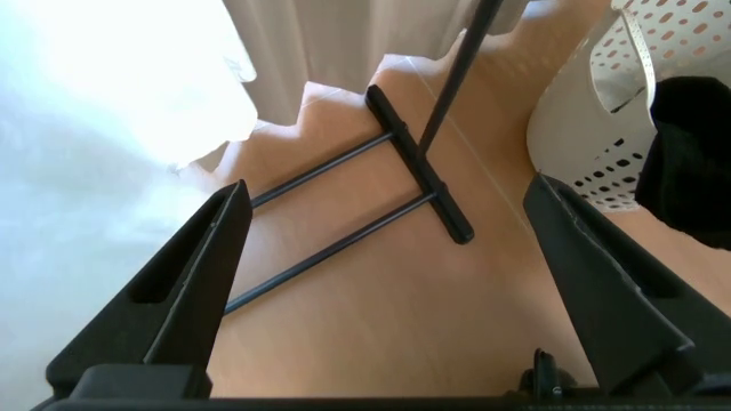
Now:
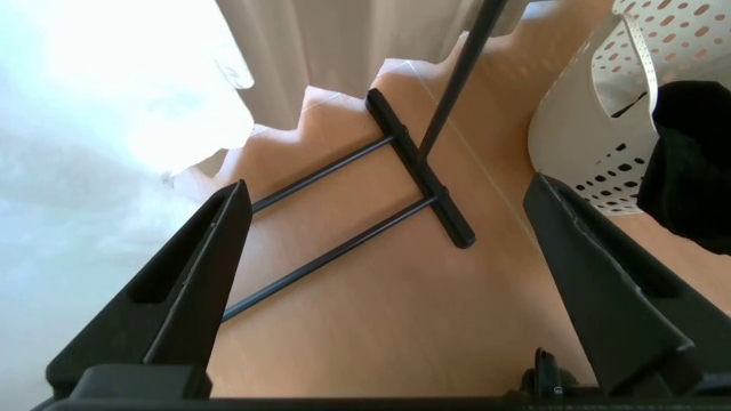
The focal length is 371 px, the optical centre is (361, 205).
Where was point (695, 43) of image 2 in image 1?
[693, 41]
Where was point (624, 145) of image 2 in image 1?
[622, 140]
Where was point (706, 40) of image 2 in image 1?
[704, 37]
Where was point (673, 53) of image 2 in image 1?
[671, 50]
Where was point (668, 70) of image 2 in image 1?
[667, 66]
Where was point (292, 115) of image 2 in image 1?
[292, 111]
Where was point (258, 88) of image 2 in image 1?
[260, 82]
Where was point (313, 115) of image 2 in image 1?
[313, 111]
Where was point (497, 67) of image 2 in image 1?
[497, 66]
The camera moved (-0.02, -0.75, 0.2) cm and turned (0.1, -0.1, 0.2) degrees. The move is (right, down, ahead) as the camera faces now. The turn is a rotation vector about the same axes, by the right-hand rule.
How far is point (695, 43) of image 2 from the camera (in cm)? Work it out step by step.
Same point in image 1: (693, 41)
Lens distortion: too large to triangulate
Depth by eye ≈ 69.5 cm
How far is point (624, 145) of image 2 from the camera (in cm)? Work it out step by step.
Same point in image 1: (622, 140)
Lens distortion: small
With the camera's turn undone = (622, 140) rotated by (-0.1, 0.1, -0.2) degrees = (623, 140)
Parallax in y = 140 - 145 = -5 px, too small to triangulate
Depth by eye ≈ 52.3 cm
